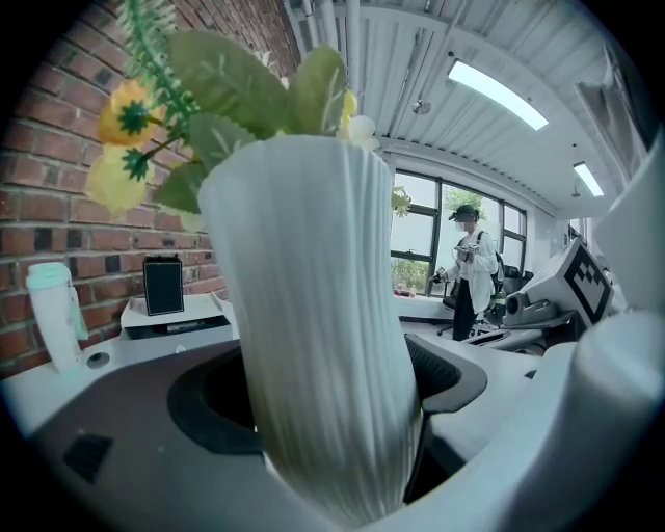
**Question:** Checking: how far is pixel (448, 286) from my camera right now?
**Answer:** 2.23 m

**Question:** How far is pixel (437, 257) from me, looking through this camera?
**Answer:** 2.52 m

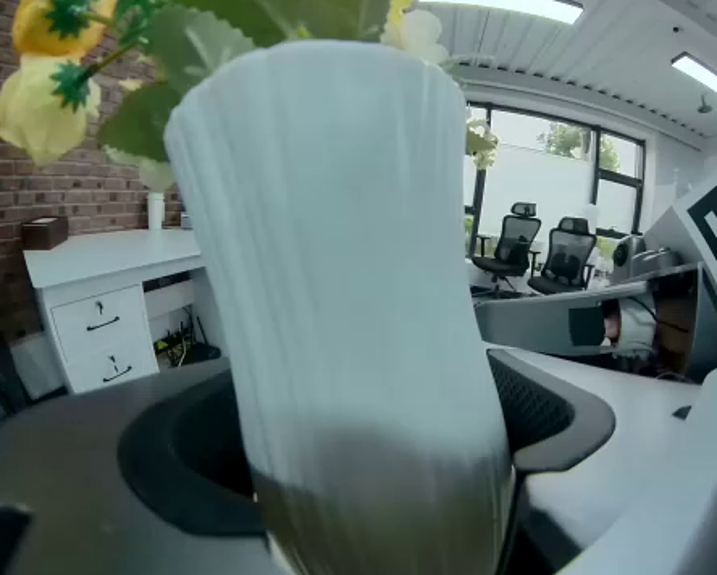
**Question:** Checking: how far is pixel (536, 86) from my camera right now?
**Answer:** 1.92 m

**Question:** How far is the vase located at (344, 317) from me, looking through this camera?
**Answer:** 0.07 m

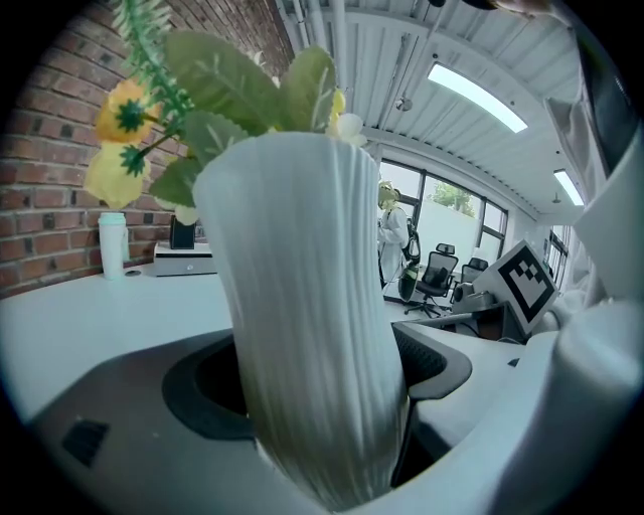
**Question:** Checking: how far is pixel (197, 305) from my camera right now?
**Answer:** 0.31 m

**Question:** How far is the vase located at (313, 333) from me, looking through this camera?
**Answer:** 0.05 m

